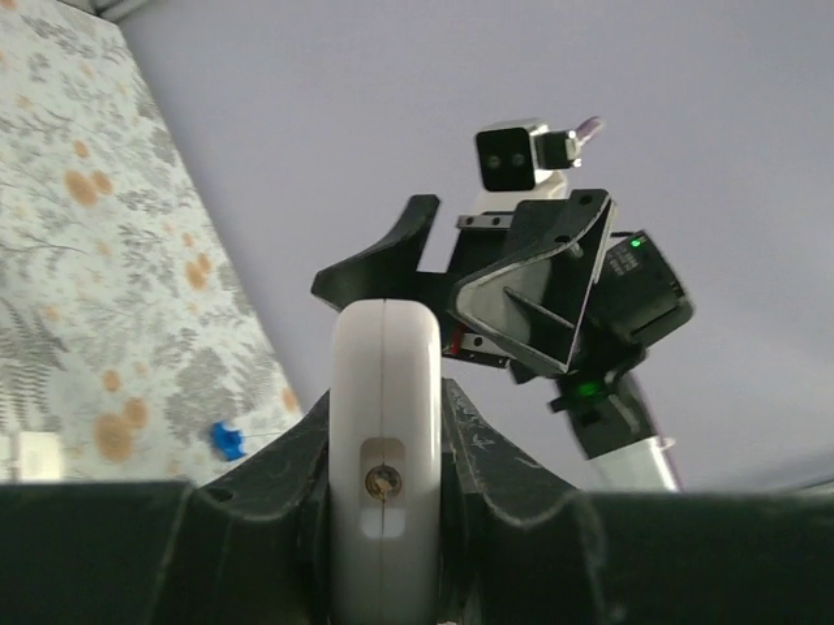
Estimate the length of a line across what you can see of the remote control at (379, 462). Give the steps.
Real size ~ 1.6 cm
Opposite edges: (329, 462), (439, 462)
Size in the image = 439 - 329 = 110 px
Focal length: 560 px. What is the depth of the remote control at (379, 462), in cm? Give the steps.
Distance = focal length * real size / size in the image = 560 * 1.6 / 110 = 8.1 cm
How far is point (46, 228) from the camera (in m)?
0.513
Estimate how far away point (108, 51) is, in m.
0.727
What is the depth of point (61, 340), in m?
0.483
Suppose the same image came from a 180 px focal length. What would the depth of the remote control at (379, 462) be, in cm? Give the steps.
Distance = focal length * real size / size in the image = 180 * 1.6 / 110 = 2.6 cm
